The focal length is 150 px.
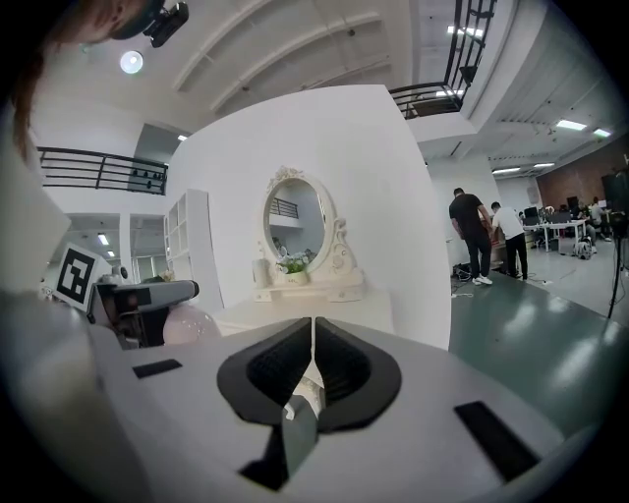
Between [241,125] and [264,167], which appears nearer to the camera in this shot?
[264,167]

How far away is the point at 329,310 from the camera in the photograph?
2.077 ft

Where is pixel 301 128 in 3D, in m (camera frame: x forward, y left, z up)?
(0.860, 0.102, 0.831)

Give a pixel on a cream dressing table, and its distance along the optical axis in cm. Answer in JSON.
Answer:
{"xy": [294, 312], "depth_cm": 67.4}

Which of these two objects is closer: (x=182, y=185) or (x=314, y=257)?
(x=314, y=257)

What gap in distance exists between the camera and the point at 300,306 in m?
0.750

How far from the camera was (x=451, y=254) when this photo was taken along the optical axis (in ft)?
8.536

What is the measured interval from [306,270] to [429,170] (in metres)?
3.681

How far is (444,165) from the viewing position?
8.112 feet

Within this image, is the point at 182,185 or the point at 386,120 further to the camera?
the point at 182,185

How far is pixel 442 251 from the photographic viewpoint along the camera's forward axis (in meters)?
0.609

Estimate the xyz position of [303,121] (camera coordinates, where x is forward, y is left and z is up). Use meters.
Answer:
(0.851, 0.089, 0.889)

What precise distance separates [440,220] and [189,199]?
2020mm

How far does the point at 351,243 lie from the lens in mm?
794

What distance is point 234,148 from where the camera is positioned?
115.4 centimetres

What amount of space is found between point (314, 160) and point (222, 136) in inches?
51.30

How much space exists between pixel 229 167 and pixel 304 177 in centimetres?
88.6

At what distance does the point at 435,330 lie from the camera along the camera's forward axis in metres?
0.623
